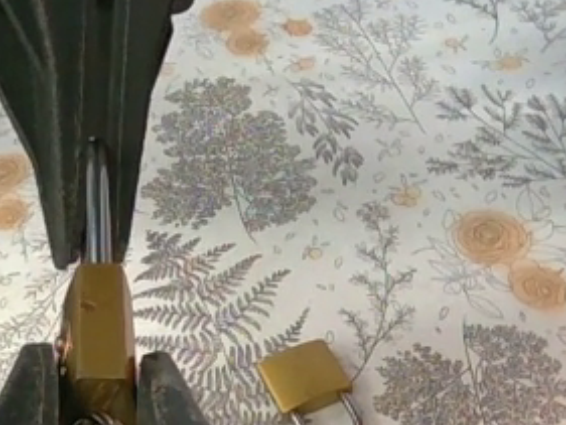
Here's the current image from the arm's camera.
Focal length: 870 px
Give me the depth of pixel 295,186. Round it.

54 cm

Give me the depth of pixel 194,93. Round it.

61 cm

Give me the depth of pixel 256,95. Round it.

60 cm

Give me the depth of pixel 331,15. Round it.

66 cm

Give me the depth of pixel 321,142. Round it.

57 cm

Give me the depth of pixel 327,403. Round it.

43 cm

